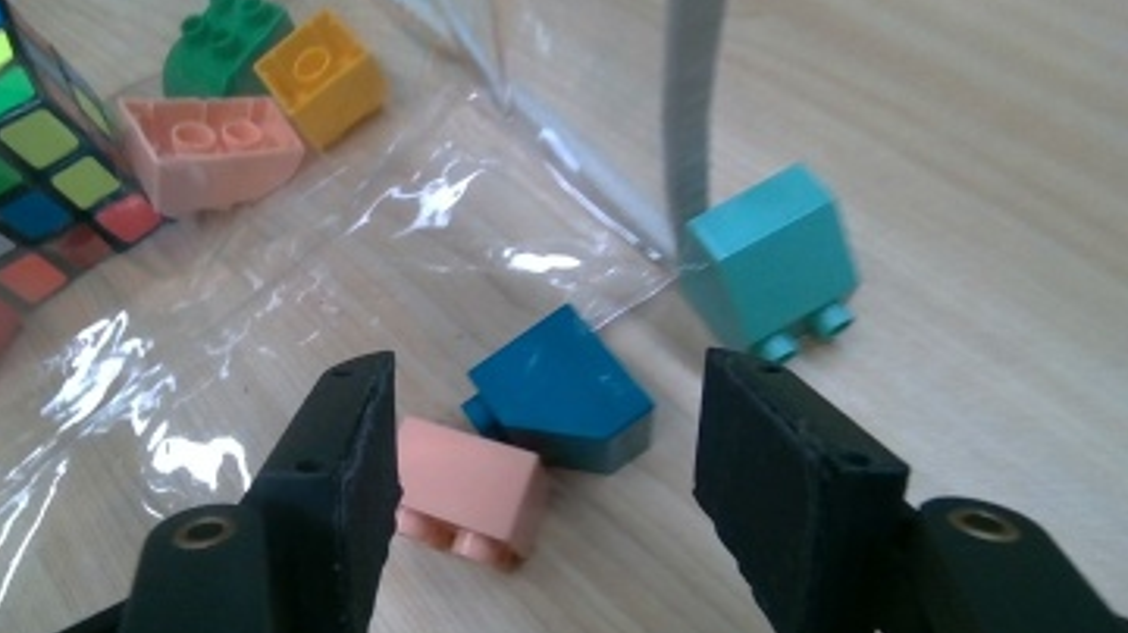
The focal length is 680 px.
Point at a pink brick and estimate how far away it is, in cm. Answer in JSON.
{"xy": [471, 493], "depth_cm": 14.3}
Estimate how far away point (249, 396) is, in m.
0.20
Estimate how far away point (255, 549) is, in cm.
6.4
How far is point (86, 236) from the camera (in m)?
0.22
